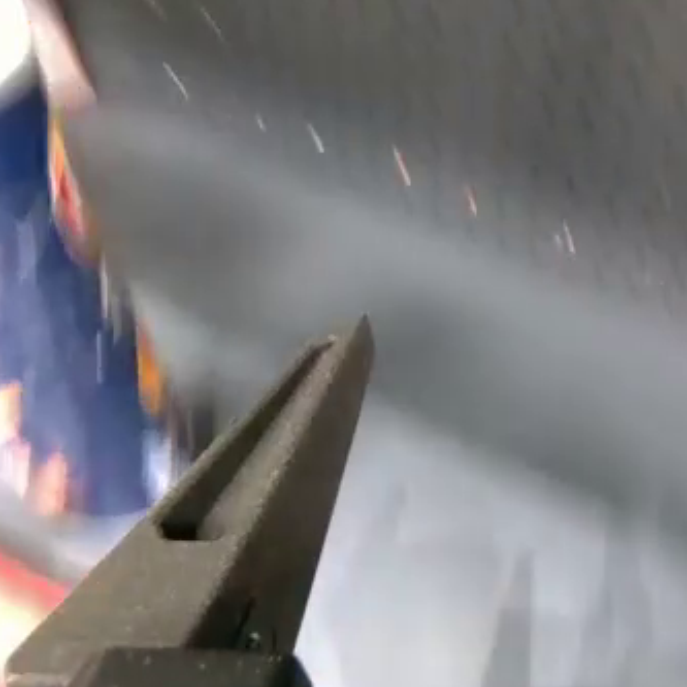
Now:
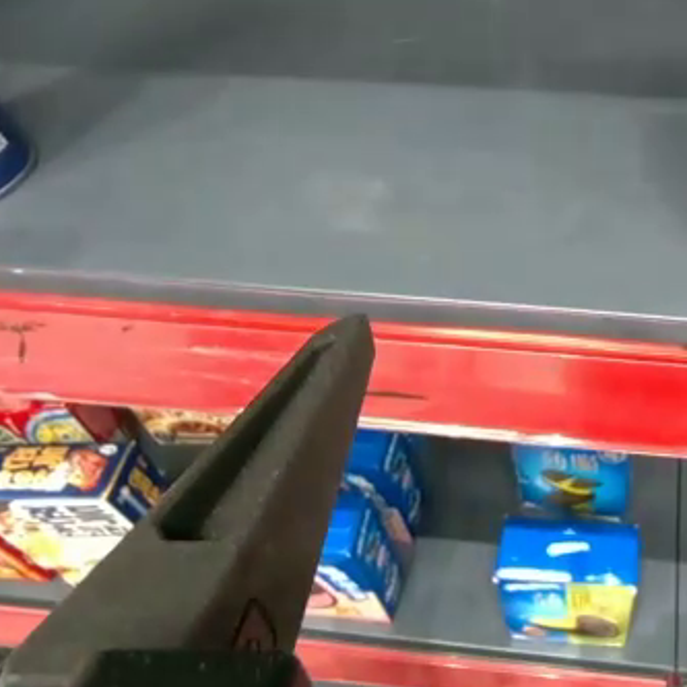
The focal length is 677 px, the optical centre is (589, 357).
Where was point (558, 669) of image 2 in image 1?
out of view
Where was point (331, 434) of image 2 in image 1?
on the gripper
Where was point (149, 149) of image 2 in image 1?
hidden
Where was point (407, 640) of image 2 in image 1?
out of view
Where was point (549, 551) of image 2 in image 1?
out of view
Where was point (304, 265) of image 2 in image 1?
out of view
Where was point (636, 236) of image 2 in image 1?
out of view
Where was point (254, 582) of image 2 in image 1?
on the gripper
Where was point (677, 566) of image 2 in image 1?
out of view
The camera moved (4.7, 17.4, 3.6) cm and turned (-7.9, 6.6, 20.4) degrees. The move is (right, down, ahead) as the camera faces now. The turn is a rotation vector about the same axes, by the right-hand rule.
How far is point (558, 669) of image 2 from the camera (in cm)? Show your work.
In image 1: out of view, so can't triangulate
Depth: about 52.6 cm
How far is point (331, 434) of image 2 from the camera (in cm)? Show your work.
In image 1: it moves with the camera, so can't triangulate
Depth: about 10.3 cm
